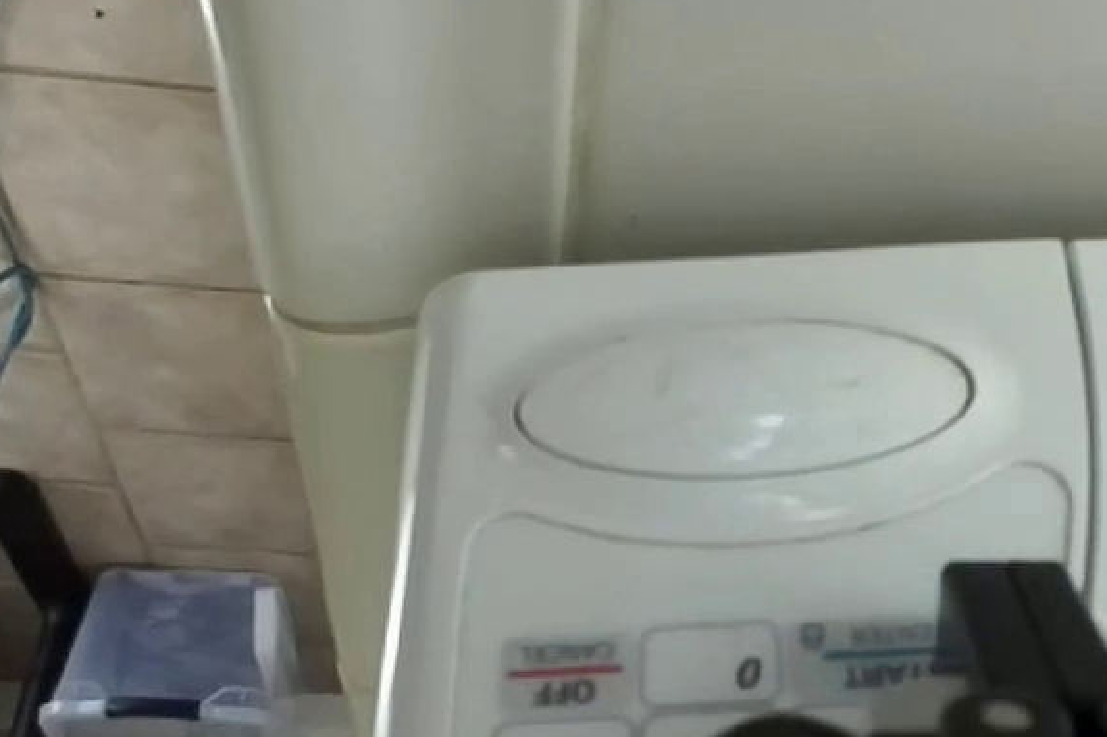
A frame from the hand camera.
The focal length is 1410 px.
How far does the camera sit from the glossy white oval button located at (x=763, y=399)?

19.8 centimeters.

